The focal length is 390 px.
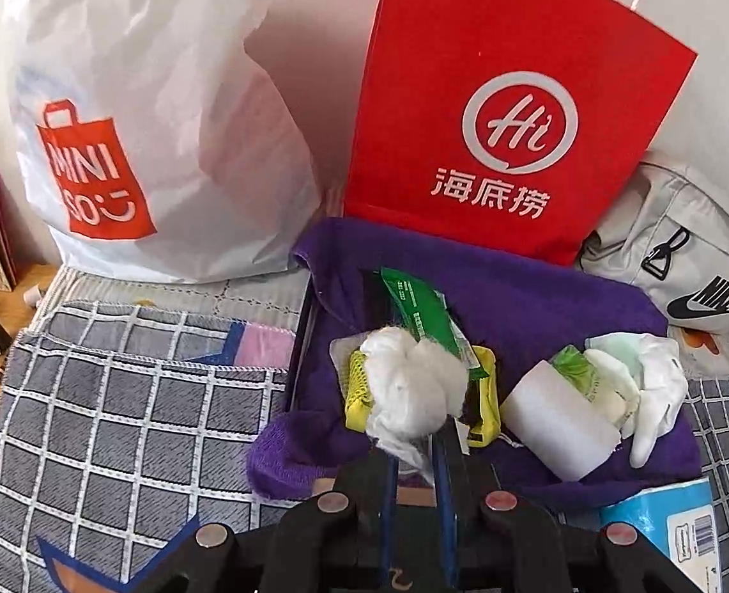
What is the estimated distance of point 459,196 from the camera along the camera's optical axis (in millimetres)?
300

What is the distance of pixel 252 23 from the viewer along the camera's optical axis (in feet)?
0.556

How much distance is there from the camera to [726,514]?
213 mm

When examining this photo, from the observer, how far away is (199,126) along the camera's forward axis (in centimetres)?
17.3

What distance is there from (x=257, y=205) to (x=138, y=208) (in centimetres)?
8.2

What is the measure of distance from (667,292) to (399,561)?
1.255 ft

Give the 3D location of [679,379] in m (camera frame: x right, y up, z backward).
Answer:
(0.255, -0.064, -0.239)

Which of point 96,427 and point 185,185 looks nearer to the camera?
point 185,185

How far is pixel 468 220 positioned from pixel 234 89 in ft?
0.699

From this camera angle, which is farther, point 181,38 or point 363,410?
point 363,410

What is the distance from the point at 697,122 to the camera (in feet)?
1.024

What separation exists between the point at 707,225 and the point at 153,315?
1.702 feet

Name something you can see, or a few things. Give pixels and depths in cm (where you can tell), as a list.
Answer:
- red paper bag (509, 125): 24.6 cm
- white plastic bag (151, 93): 15.4 cm
- crumpled white plastic wad (410, 387)
- purple cloth tray (547, 298): 34.3 cm
- white roll (560, 429): 22.2 cm

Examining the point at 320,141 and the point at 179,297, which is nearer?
the point at 179,297

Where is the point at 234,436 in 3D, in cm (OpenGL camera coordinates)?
(-8.7, -8.9, -23.6)

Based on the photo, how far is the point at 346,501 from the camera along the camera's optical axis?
74 mm

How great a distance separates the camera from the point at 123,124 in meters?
0.160

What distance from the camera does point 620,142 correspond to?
0.240 metres
